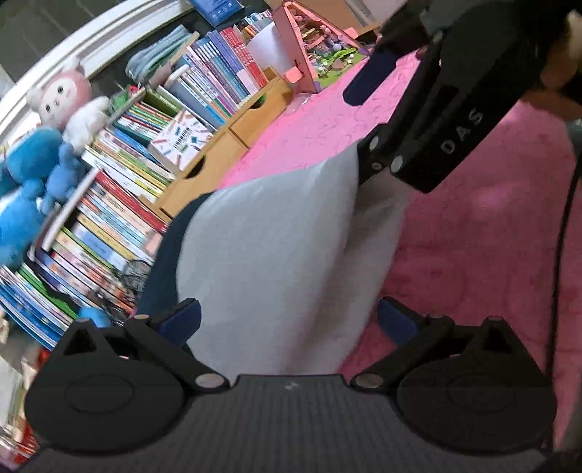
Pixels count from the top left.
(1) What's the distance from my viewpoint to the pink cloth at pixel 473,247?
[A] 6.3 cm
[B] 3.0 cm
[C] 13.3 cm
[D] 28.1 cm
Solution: C
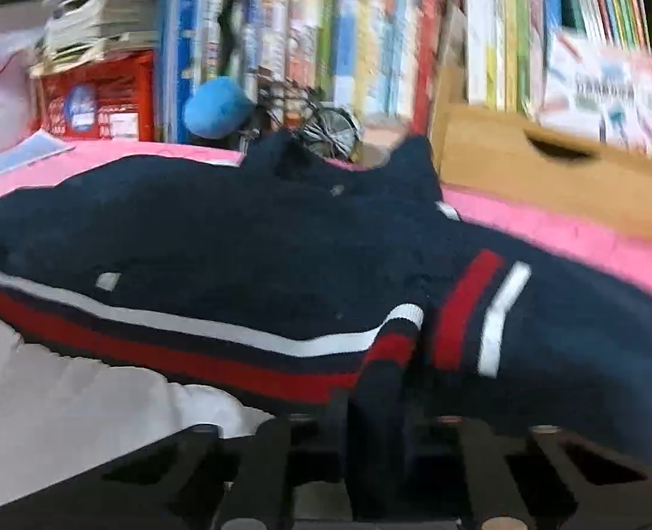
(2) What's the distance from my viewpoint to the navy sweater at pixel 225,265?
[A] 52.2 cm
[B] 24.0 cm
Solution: B
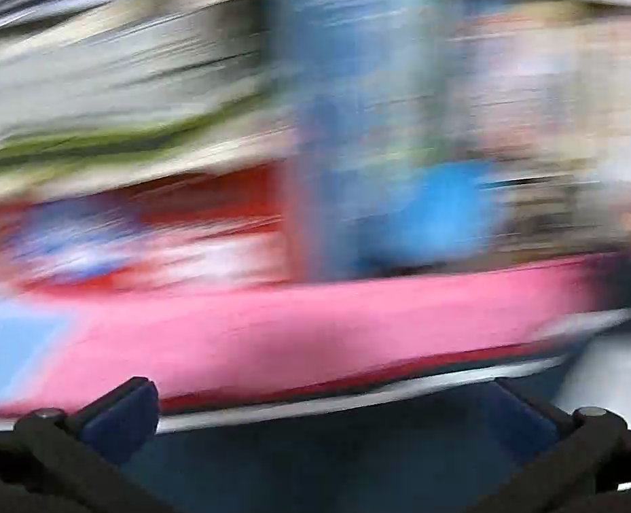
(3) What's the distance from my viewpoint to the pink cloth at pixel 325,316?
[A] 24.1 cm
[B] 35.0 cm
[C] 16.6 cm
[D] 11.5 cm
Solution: B
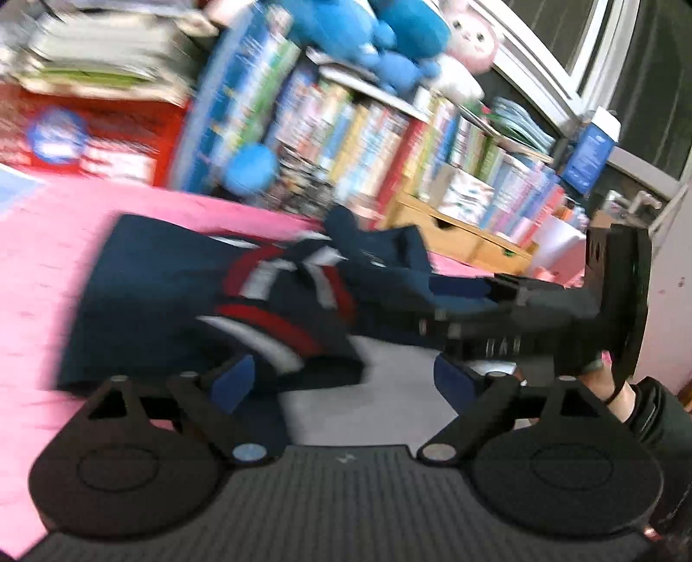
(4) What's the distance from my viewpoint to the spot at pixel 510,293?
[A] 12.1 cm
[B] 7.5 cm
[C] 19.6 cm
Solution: C
